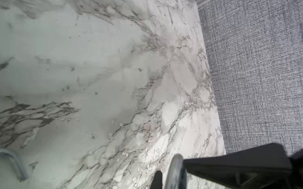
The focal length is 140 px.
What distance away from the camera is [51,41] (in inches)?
5.49

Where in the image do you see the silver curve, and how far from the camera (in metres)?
[173, 170], 0.082 metres

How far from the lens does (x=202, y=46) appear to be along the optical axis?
539 millimetres

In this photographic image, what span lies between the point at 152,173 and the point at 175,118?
0.373ft

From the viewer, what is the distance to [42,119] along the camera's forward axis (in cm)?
12.2

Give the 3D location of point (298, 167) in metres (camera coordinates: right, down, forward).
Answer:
(0.112, 0.052, 0.091)

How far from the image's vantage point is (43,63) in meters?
0.13

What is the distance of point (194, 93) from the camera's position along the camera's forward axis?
1.288 feet

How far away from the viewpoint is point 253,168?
0.09 m

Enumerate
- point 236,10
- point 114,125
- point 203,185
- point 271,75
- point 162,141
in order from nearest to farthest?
point 114,125 < point 162,141 < point 203,185 < point 271,75 < point 236,10

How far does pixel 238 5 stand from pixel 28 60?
69.6 centimetres

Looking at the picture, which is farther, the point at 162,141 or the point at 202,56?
the point at 202,56

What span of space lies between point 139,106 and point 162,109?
2.39 inches

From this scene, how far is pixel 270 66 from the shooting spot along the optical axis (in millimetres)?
501

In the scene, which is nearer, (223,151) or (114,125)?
(114,125)

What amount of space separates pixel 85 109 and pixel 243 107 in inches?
25.21

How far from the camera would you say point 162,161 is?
227 mm

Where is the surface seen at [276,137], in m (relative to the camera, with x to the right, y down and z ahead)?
(0.522, 0.169, 0.511)
